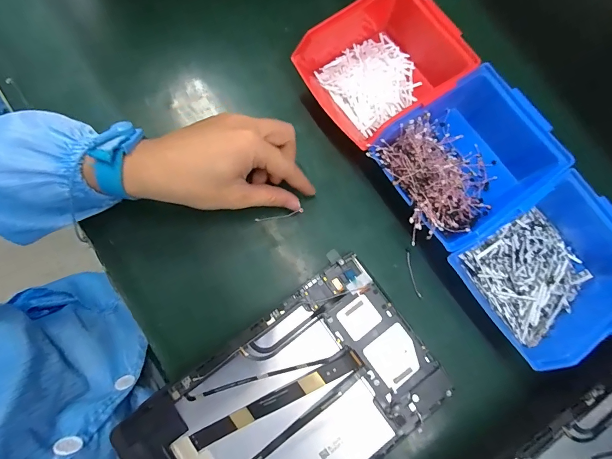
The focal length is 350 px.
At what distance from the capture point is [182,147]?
0.870ft

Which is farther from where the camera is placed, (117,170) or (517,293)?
(517,293)

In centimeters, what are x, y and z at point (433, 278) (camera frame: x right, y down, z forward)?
(12.5, 4.8, 33.8)

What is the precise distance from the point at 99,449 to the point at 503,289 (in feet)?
1.285

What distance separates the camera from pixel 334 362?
0.964 ft

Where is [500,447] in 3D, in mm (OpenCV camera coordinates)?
(160, 180, 284)

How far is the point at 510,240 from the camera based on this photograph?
0.340 metres

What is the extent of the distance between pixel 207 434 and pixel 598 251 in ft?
1.292

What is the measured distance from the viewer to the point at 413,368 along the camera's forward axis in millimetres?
299

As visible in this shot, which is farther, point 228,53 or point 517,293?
point 228,53

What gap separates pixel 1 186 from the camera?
241 mm

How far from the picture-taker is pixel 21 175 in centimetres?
24.2

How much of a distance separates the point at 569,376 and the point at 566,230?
13.8cm

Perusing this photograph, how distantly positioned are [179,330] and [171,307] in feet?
0.072

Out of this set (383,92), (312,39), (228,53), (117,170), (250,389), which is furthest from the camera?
(228,53)

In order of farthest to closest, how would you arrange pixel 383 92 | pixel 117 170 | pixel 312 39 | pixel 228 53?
pixel 228 53
pixel 383 92
pixel 312 39
pixel 117 170

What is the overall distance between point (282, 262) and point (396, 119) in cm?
16.7

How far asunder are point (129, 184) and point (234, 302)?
137 millimetres

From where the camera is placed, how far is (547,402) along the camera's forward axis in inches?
11.64

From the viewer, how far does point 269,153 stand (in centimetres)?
27.8

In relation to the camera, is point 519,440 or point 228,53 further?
point 228,53

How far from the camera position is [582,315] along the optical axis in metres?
0.309

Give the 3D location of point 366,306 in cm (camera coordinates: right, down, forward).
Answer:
(5.4, 6.9, 30.8)
